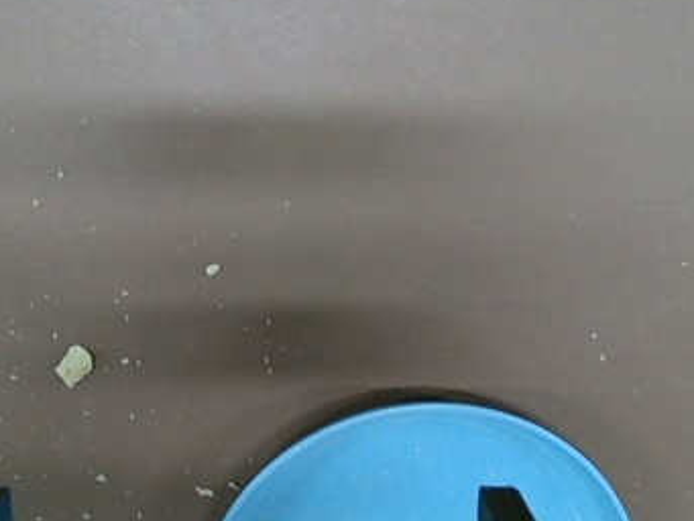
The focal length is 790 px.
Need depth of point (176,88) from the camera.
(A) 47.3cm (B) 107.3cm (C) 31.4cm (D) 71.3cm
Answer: (C)
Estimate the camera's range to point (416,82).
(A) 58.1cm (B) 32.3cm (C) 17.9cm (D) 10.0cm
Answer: (B)
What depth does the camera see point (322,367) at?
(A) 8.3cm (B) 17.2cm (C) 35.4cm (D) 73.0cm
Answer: (C)
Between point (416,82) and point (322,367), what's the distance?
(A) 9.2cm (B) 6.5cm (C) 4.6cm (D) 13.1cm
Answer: (D)
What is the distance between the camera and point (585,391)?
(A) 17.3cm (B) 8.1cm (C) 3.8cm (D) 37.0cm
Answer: (D)
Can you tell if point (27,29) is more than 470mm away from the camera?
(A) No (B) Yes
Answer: (A)
